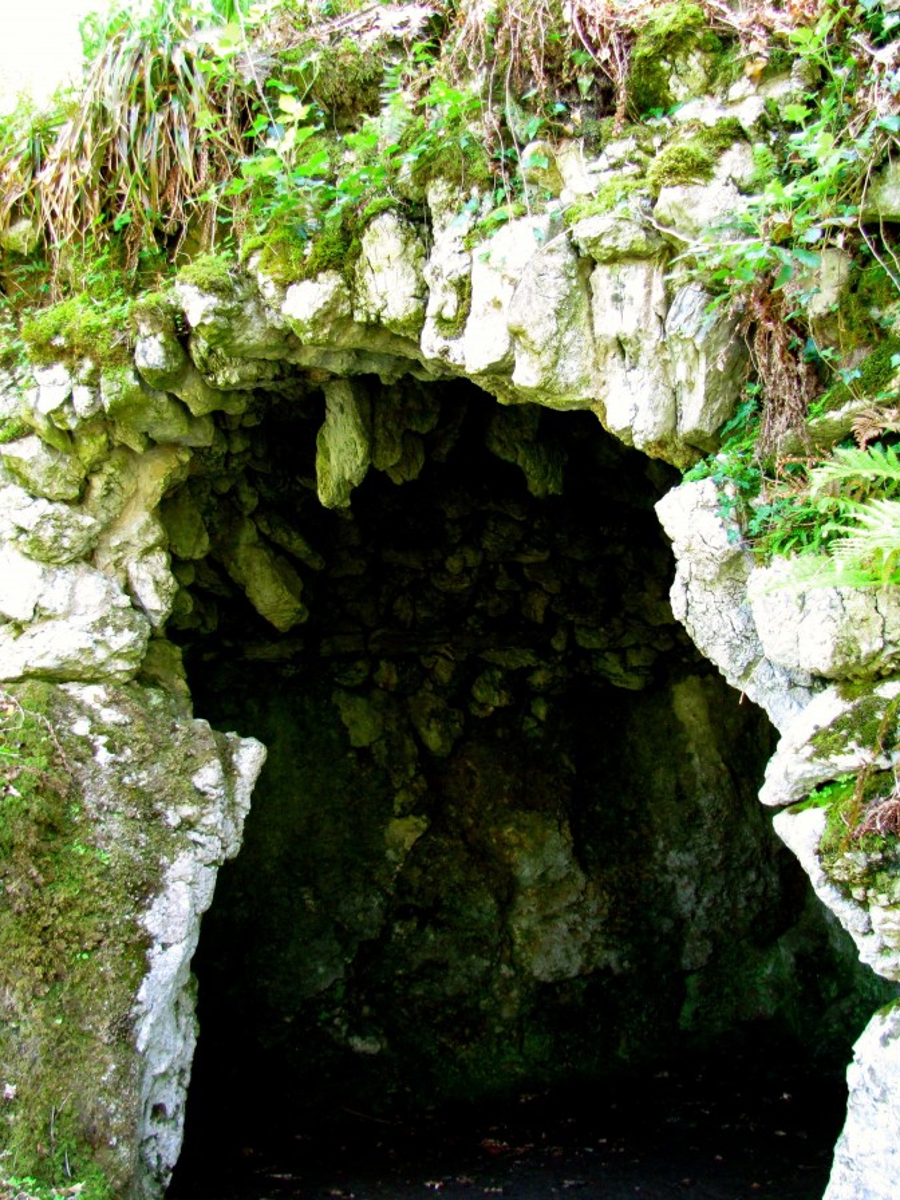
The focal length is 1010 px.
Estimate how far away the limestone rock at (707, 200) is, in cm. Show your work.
Endpoints: (654, 216), (752, 154)
Real span ≈ 30.7 cm
Apparent span = sqrt((752 - 654)^2 + (216 - 154)^2) = 116 px
Distance from the camera = focal length * real span / apparent span = 1010 * 30.7 / 116 = 267.3 cm
